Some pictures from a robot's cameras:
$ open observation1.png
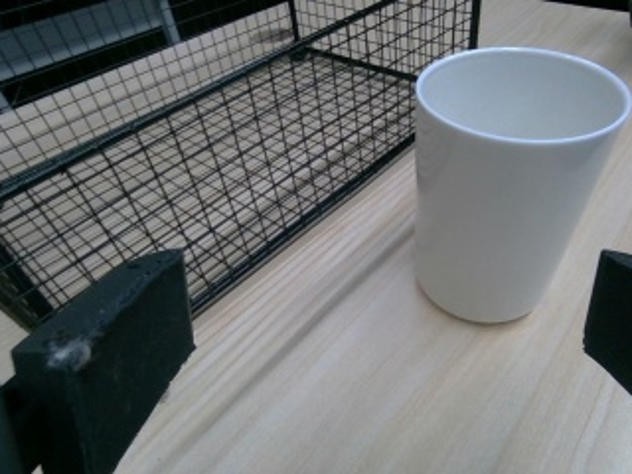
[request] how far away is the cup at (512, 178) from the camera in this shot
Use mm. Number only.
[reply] 130
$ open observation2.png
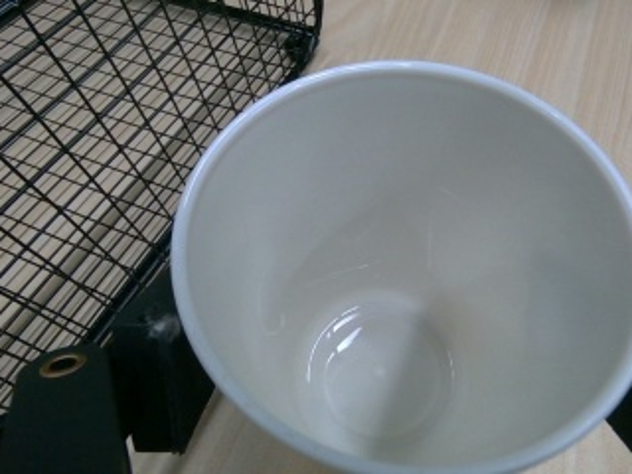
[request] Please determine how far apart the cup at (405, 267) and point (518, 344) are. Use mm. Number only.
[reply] 40
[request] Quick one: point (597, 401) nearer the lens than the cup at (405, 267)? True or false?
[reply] True.
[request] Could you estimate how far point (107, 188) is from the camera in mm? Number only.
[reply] 206
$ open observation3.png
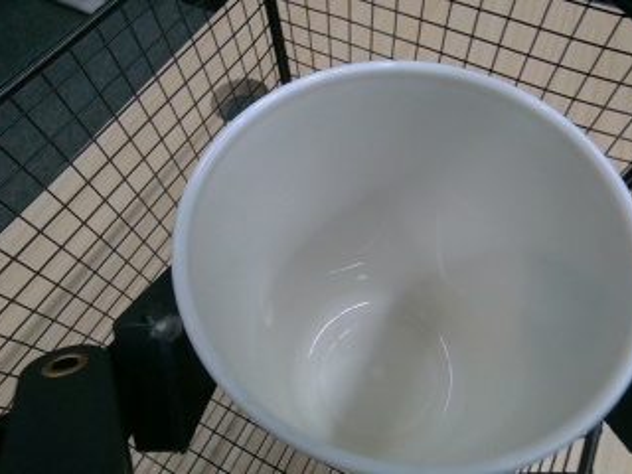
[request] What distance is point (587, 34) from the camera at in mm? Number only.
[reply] 367
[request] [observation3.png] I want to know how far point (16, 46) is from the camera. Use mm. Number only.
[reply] 1462
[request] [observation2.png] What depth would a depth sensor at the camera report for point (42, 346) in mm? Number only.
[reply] 167
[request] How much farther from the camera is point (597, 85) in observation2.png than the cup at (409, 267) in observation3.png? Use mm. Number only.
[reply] 105
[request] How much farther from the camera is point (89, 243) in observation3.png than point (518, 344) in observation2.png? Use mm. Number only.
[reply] 227
